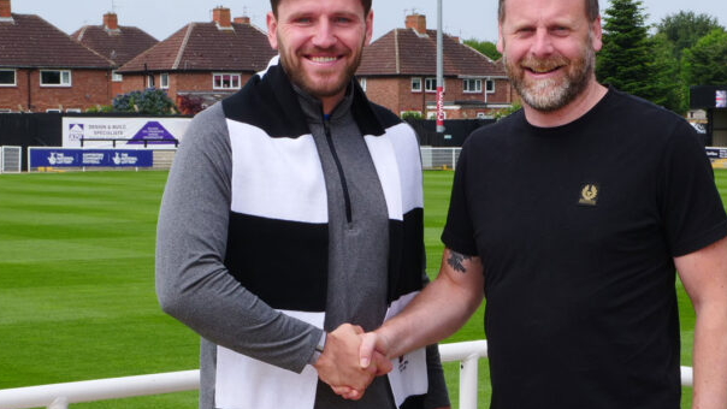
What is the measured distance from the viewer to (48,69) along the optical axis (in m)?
73.9

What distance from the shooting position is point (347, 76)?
3.04m

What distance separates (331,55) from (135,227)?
19725mm

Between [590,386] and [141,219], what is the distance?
21646 mm

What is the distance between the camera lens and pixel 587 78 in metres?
2.98

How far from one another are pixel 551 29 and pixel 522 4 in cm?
9

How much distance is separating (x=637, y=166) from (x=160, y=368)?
25.4 feet

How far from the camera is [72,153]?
144 feet

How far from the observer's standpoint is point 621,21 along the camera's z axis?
66418mm

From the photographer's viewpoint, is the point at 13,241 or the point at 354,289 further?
the point at 13,241

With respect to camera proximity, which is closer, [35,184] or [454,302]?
[454,302]

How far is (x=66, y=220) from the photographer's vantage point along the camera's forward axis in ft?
78.5

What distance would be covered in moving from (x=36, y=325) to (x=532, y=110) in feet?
32.5

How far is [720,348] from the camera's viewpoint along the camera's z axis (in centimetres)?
286

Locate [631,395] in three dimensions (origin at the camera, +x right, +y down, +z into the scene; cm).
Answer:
(58, 41, 287)

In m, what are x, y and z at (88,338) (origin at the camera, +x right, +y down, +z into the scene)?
(-2.32, 1.14, 11.47)

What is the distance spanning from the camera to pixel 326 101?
3.05m

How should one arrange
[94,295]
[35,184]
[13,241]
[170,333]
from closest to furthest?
[170,333] < [94,295] < [13,241] < [35,184]

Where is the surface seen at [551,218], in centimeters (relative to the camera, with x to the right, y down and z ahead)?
(41, 3, 290)

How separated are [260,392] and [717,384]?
994 millimetres

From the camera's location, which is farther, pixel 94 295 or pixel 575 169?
pixel 94 295

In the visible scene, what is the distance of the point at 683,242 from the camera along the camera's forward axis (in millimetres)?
2842

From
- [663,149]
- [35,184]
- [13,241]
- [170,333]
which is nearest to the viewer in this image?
[663,149]
